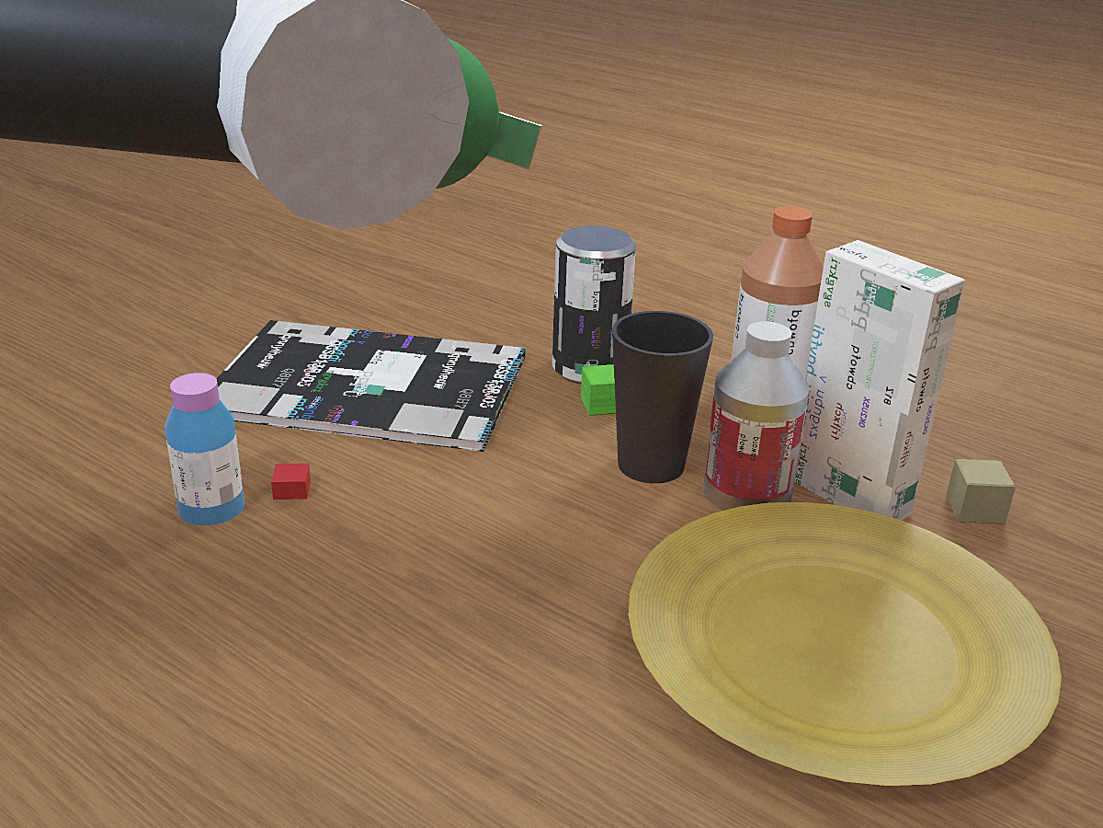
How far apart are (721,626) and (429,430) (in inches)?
11.62

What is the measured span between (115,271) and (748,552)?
0.732 meters

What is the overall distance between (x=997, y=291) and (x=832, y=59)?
3.339 feet

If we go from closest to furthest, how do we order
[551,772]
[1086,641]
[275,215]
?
1. [551,772]
2. [1086,641]
3. [275,215]

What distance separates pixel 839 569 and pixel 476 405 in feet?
1.052

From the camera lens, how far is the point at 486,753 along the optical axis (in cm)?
62.0

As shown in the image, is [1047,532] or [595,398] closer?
[1047,532]

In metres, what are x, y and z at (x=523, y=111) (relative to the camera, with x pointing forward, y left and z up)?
(1.707, 0.042, 0.449)

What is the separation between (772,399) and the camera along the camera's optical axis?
774 mm

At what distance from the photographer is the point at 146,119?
39.4 cm

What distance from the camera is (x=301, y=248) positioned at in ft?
4.018

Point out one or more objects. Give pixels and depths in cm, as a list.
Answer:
- box [875, 377]: 77.1 cm
- bottle [756, 422]: 78.0 cm

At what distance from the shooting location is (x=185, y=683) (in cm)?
66.0

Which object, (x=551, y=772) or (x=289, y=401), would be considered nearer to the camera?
(x=551, y=772)

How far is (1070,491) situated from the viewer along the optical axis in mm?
860

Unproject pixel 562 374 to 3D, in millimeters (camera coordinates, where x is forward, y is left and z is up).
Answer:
(985, -9, 34)

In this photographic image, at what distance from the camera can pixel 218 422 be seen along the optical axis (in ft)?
2.507

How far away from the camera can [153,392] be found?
3.114 ft
